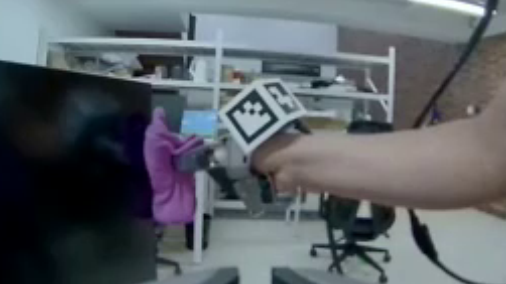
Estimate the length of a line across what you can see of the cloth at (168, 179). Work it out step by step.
Real span ~ 13.2 cm
Opposite edges: (164, 224), (174, 134)
Apparent span = sqrt((174 - 164)**2 + (224 - 134)**2) = 91 px
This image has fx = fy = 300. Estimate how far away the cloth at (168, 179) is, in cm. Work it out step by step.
Depth = focal length * real span / apparent span = 300 * 13.2 / 91 = 43.5 cm
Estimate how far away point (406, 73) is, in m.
4.537
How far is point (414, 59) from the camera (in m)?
4.402
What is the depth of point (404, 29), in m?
3.367
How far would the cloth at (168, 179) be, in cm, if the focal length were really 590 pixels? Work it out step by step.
Depth = focal length * real span / apparent span = 590 * 13.2 / 91 = 85.6 cm
